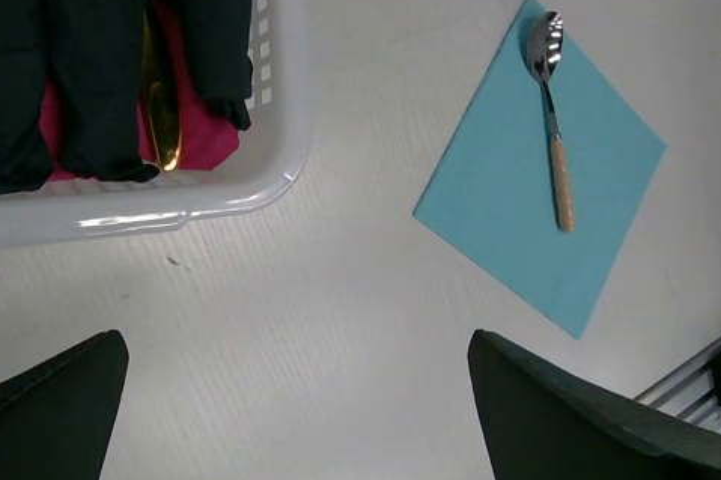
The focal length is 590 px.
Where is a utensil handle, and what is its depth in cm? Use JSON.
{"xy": [560, 169], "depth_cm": 46.1}
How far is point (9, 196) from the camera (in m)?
0.224
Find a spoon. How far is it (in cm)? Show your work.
Pixel: (547, 35)
Opposite edges: (543, 16), (555, 205)
Apparent size = sqrt((555 - 543)^2 + (205 - 16)^2) = 189 px
Real size ≈ 14.2 cm
Distance from the camera = focal length * real size / apparent size = 590 * 14.2 / 189 = 44.3 cm
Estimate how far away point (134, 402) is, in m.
0.343
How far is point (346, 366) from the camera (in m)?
0.401
